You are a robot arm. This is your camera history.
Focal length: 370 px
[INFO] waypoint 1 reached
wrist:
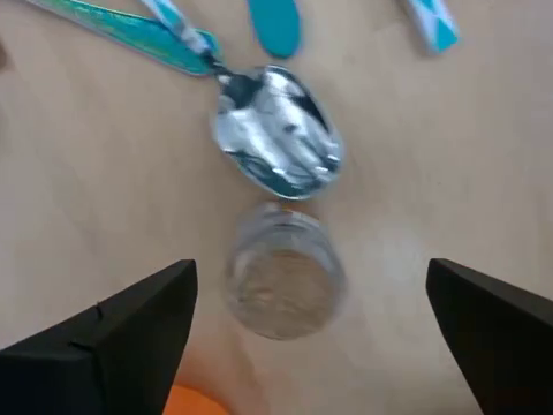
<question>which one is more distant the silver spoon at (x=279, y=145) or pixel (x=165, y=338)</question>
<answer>the silver spoon at (x=279, y=145)</answer>
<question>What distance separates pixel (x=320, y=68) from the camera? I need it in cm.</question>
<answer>15.2 centimetres</answer>
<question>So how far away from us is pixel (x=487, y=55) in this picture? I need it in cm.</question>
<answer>15.3 centimetres</answer>
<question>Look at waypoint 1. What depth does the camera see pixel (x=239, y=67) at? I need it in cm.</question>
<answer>15.0 centimetres</answer>
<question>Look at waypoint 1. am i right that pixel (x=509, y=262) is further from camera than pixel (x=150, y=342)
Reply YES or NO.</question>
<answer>YES</answer>
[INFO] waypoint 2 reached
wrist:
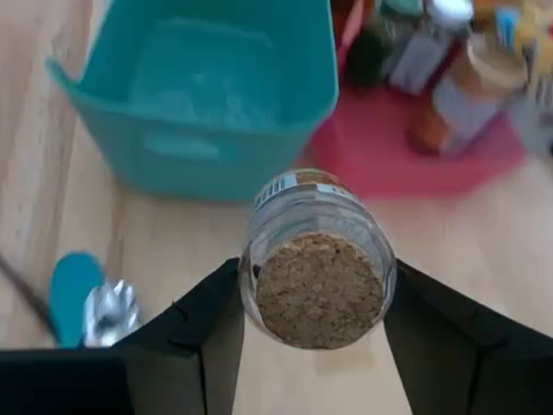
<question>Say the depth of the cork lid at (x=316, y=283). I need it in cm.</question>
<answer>8.4 centimetres</answer>
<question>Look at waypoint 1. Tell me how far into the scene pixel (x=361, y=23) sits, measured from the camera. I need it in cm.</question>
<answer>14.9 centimetres</answer>
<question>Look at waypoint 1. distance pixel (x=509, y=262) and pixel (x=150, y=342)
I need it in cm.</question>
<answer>16.7 centimetres</answer>
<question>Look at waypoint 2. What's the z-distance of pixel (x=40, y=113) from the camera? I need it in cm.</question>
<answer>33.9 centimetres</answer>
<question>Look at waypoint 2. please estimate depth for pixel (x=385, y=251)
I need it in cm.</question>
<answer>8.9 centimetres</answer>
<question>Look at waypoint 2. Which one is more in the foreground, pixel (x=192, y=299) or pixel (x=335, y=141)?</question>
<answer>pixel (x=192, y=299)</answer>
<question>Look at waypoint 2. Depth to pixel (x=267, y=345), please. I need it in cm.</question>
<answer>27.8 centimetres</answer>
